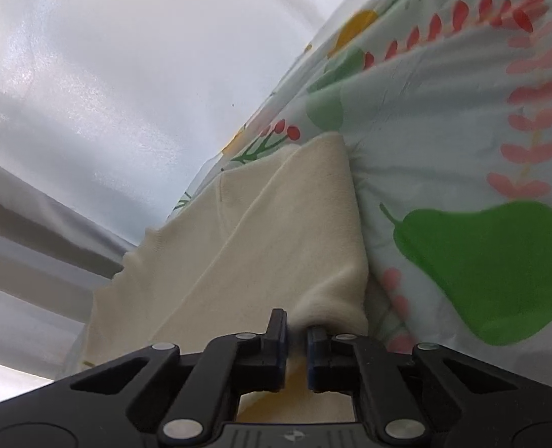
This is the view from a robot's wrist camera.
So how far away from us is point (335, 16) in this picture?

around 33.7 cm

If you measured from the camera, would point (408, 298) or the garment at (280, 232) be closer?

point (408, 298)

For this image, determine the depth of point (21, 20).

around 26.2 cm

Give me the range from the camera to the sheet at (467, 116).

around 16.1 cm

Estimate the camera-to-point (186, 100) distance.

around 38.2 cm

